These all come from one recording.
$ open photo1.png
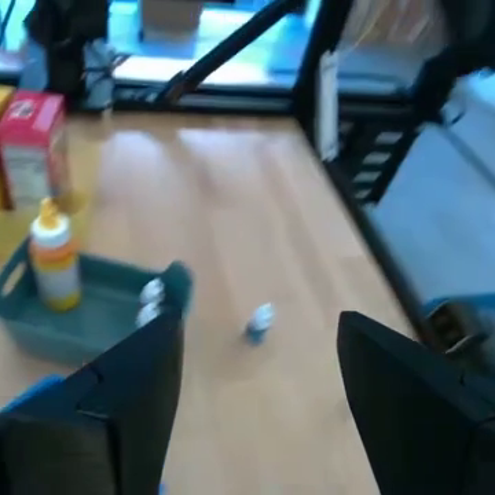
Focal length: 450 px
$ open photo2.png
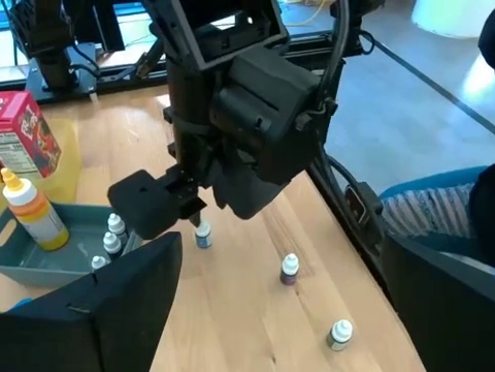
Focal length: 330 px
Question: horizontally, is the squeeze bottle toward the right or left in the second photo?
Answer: Left

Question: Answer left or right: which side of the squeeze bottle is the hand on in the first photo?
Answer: Right

